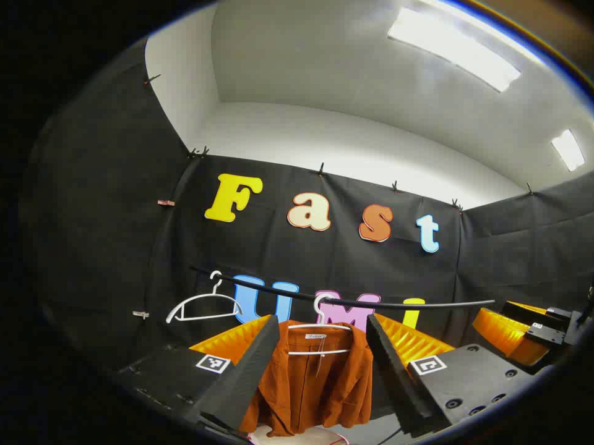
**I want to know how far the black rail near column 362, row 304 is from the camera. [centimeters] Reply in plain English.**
Looks like 39.7 centimeters.

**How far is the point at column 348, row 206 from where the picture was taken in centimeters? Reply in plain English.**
The point at column 348, row 206 sits about 108.9 centimeters away.

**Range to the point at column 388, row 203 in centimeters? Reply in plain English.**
I'd estimate 108.5 centimeters.

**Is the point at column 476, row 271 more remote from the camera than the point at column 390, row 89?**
no

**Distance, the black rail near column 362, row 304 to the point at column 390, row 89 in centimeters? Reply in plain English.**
My estimate is 217.7 centimeters.

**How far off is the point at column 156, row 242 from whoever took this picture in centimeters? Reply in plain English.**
Looks like 92.7 centimeters.

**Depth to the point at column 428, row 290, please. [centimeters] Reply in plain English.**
It's roughly 89.8 centimeters from the lens.

